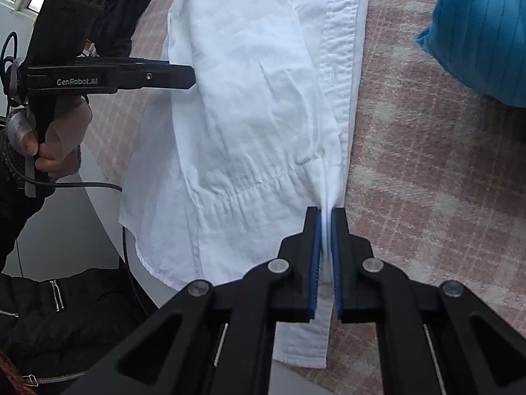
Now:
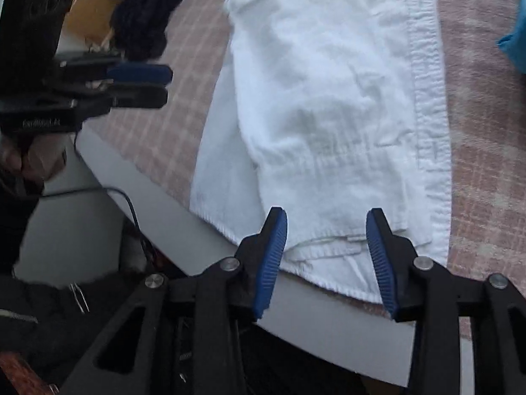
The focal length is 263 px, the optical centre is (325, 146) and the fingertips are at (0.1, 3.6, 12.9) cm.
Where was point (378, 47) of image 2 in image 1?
[295, 48]
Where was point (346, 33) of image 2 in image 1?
[263, 31]
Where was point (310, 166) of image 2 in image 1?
[234, 203]
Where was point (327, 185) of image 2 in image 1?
[253, 223]
